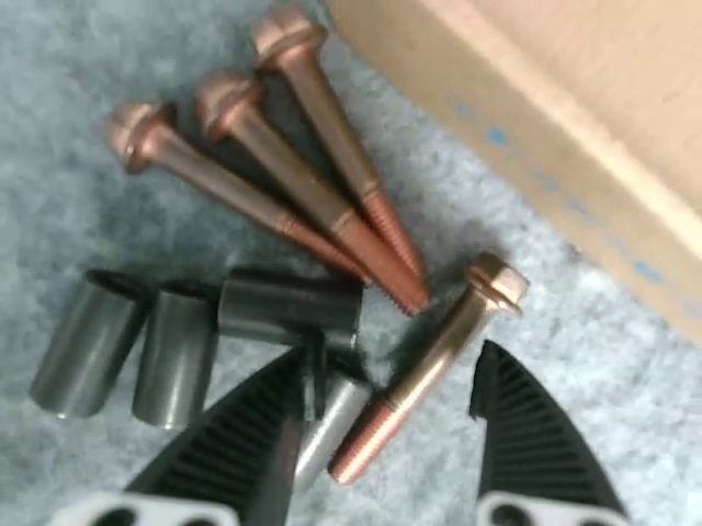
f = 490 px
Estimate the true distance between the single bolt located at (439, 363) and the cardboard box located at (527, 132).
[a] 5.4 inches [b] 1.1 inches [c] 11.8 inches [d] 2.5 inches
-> d
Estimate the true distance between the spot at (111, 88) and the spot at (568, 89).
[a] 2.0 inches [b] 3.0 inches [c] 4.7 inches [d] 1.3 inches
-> c
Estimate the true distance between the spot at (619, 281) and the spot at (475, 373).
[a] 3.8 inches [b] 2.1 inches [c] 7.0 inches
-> b
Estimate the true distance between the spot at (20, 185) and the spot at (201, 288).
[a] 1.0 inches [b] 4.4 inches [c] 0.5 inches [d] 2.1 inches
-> d
